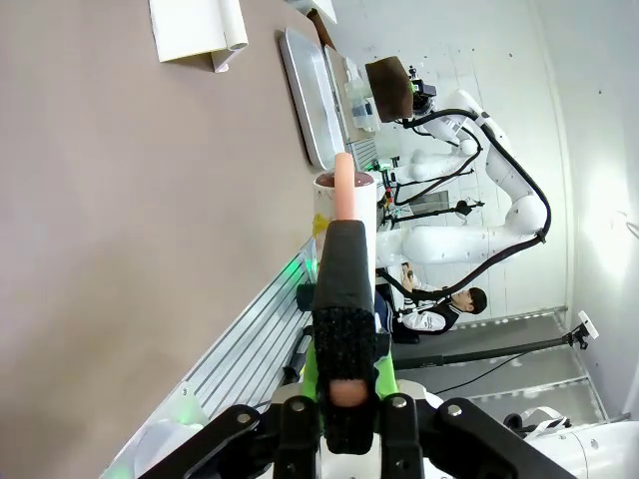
Is the surface at 221,244 nearer than 20 cm to the camera or not?
a: Yes
b: No
b

Is the surface at 508,189 nearer than 43 cm to the camera or not?
a: No
b: Yes
a

Is the surface at 31,233 nearer than 40 cm to the camera or not?
a: Yes
b: No
a

Is the surface at 88,60 nearer than 20 cm to the camera or not?
a: No
b: Yes
a

Is the surface at 96,430 nearer than 46 cm to the camera or not?
a: Yes
b: No
a

Is the surface at 536,48 nearer than 100 cm to the camera or not?
a: No
b: Yes
a

Tell me the distance from the viewpoint to the surface at 260,175.
a: 58.1 cm
b: 36.4 cm
c: 92.7 cm
a

